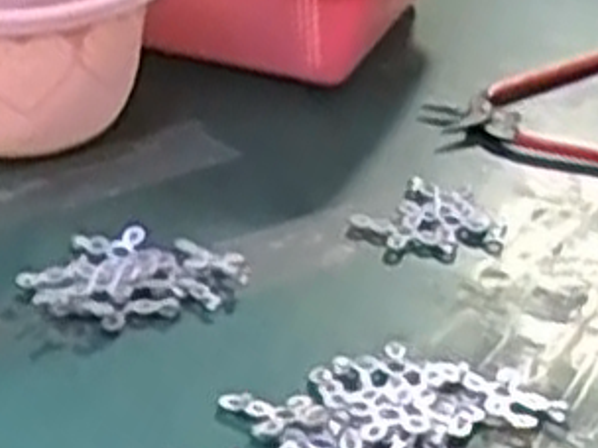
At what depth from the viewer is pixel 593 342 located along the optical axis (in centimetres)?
50.3

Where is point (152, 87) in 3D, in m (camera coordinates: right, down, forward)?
(-0.075, -0.070, 0.665)

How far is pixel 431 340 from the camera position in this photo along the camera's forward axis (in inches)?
19.82

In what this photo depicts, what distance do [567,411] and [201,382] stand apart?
0.441ft

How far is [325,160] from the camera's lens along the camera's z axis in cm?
63.1

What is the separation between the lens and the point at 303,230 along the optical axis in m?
0.571

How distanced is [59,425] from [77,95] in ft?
0.614

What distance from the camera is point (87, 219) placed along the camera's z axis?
567 mm

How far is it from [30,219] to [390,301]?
0.164 metres

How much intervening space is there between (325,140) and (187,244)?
130 mm

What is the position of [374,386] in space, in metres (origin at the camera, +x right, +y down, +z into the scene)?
(0.028, 0.059, 0.468)

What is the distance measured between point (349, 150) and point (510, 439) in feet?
0.755

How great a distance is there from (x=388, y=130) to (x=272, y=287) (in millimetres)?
168

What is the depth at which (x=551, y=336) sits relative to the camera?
510 millimetres

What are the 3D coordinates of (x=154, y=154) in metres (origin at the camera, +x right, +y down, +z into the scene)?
(-0.070, -0.034, 0.625)

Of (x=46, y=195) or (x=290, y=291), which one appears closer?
(x=290, y=291)

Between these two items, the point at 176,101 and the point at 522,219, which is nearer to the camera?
the point at 522,219

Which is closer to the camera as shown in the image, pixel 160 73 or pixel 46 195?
pixel 46 195

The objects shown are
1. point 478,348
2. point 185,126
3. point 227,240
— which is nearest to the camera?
point 478,348

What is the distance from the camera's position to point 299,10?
0.646 meters

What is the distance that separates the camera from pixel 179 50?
698 mm

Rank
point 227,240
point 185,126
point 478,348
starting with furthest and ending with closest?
point 185,126, point 227,240, point 478,348

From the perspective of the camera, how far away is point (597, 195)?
1.994ft
